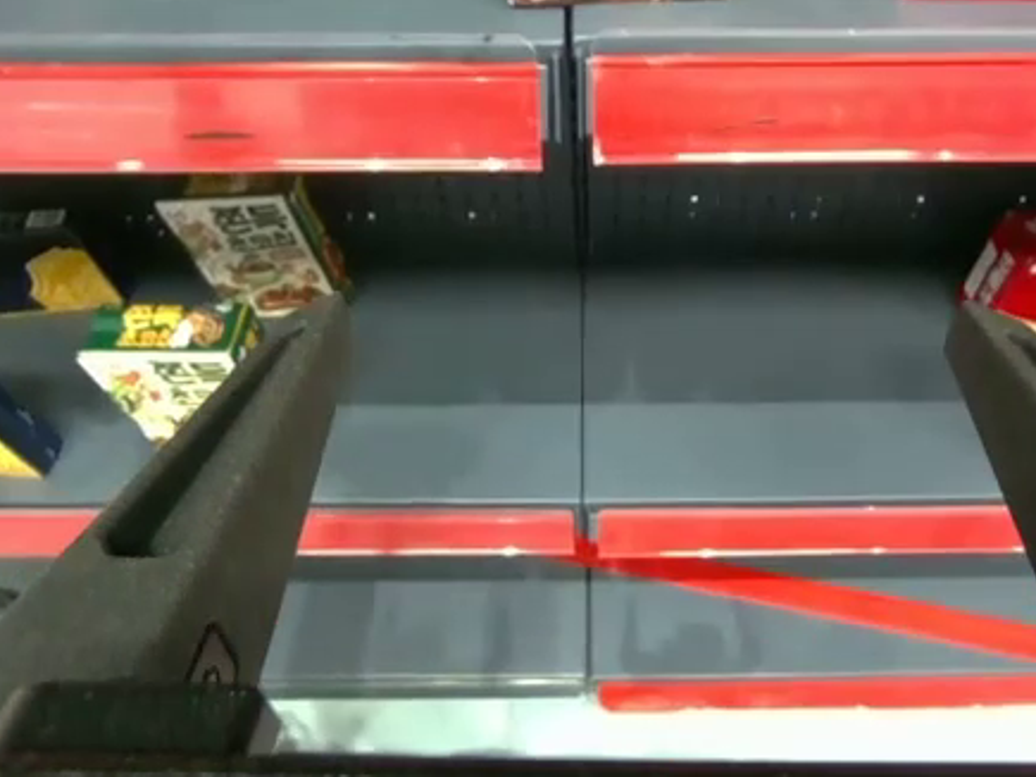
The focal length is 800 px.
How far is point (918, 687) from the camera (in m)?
0.947
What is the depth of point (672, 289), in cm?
77.5
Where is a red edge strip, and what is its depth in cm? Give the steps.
Pixel: (260, 117)
Opposite edges: (191, 65), (191, 170)
Apparent span = 170 − 65 = 105 px
Real span ≈ 4.0 cm
Depth = focal length × real span / apparent span = 800 × 4.0 / 105 = 30.5 cm
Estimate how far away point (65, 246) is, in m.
0.695
